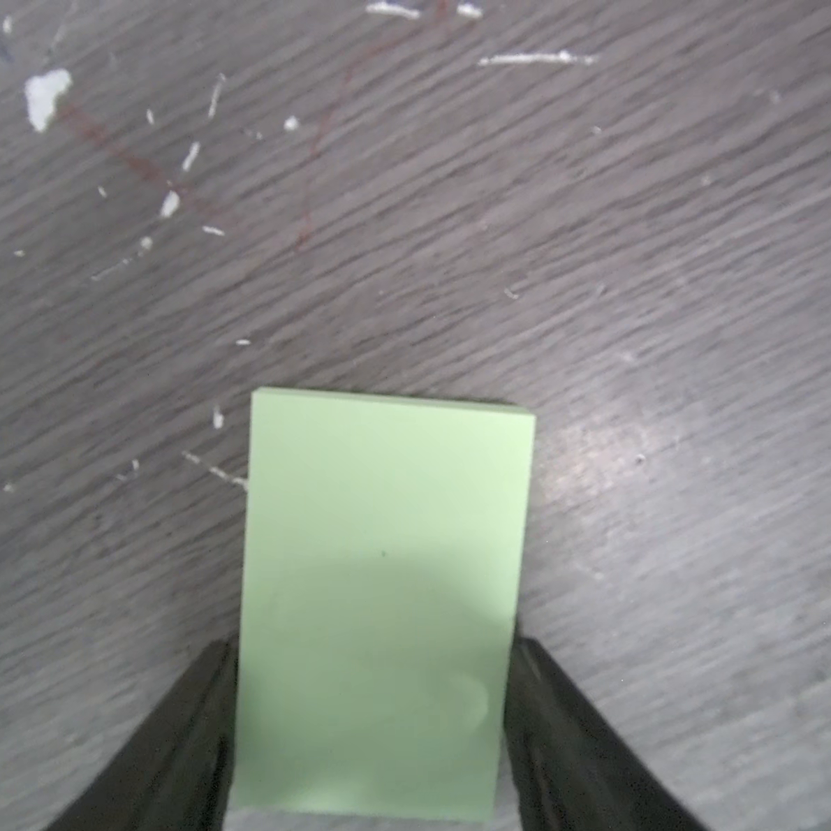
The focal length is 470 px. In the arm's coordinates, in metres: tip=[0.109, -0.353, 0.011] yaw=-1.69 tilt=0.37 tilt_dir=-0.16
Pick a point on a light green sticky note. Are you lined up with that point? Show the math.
Light green sticky note: pixel (385, 484)
Where the gripper would land: (363, 667)
Error right in the picture ≈ 0.004 m
Error up in the picture ≈ 0.038 m
Picture right, in the arm's axes = (cos(yaw), sin(yaw)) = (cos(-1.69), sin(-1.69)) = (-0.119, -0.993)
Picture up, in the arm's axes = (-sin(yaw), cos(yaw)) = (0.993, -0.119)
Move = error right × picture right + error up × picture up = 0.004 × (-0.119, -0.993) + 0.038 × (0.993, -0.119) = (0.037, -0.008) m
Goal = tip + move = (0.109, -0.353) + (0.037, -0.008) = (0.146, -0.361) m
Length of the move = √(0.037² + (-0.008)²) = 0.038 m
Lined up (within 0.02 m)? 0.038 ≥ 0.02, so no
